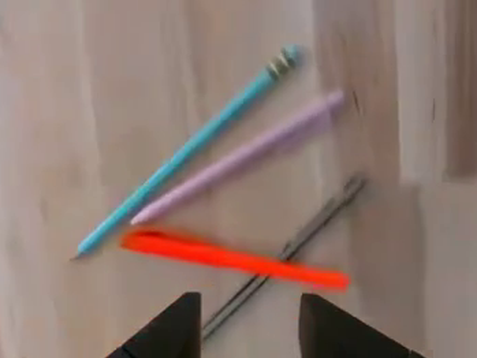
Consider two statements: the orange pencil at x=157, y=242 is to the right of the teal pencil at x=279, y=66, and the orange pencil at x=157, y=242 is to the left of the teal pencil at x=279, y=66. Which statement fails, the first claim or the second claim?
the first claim
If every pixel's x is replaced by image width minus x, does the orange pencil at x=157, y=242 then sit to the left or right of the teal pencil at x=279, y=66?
right
